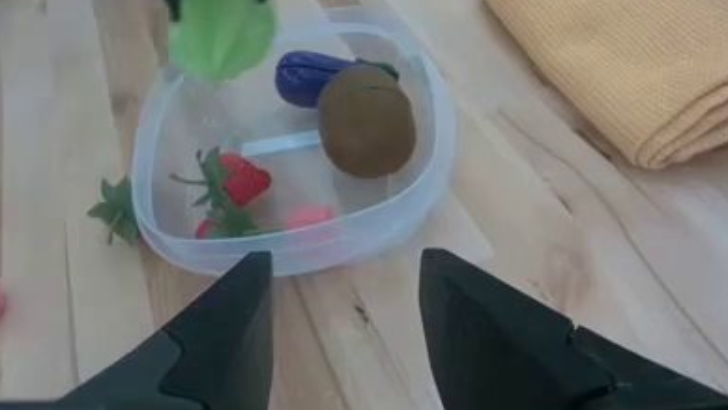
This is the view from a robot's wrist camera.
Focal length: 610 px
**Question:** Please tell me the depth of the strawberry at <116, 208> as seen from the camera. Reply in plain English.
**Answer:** I'd estimate 13 inches.

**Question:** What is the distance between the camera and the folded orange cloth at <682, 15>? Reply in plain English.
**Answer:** Looks like 14 inches.

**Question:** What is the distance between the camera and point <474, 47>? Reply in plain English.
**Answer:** 16 inches from the camera.

